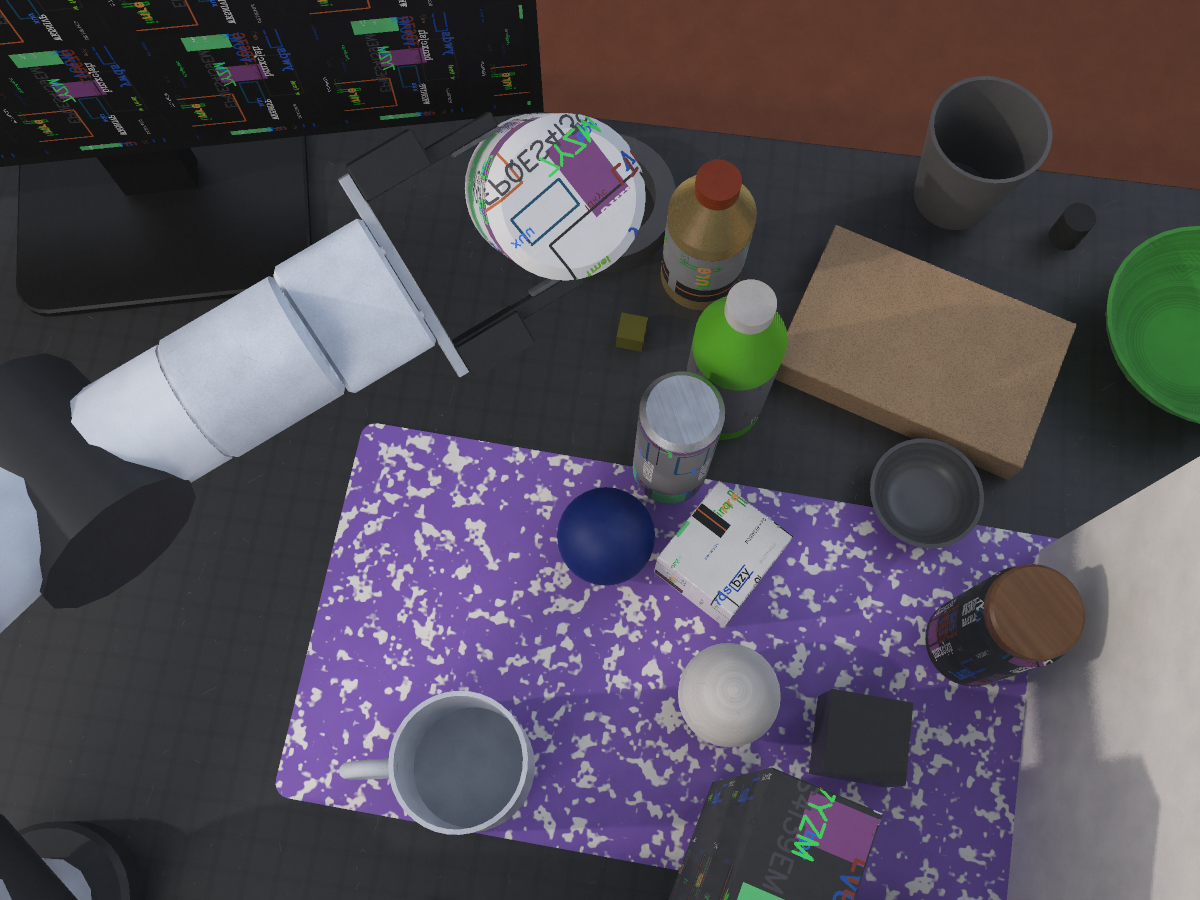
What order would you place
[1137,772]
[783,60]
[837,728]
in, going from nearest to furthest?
1. [1137,772]
2. [837,728]
3. [783,60]

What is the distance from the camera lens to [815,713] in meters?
0.81

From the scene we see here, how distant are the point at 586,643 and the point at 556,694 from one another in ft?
0.13

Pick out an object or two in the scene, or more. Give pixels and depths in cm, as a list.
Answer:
- cup [982, 146]: 90.2 cm
- bowl [927, 493]: 84.6 cm

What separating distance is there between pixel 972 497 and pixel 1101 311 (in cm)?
19.1

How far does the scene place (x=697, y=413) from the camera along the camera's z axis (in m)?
0.73

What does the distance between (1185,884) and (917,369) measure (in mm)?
397

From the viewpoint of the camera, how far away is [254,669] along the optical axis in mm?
813

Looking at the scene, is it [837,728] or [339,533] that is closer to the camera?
[837,728]

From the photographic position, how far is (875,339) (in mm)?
853

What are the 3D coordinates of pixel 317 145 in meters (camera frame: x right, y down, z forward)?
(-0.222, -0.239, 0.932)

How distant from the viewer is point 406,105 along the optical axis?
0.82 m

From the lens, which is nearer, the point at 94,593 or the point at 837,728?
the point at 94,593

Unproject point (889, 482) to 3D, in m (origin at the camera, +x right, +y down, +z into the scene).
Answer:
(0.207, 0.023, 0.847)

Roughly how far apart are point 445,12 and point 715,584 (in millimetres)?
400

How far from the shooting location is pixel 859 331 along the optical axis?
2.803 feet

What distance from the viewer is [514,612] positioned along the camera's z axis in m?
0.82

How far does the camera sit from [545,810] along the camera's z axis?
2.578ft
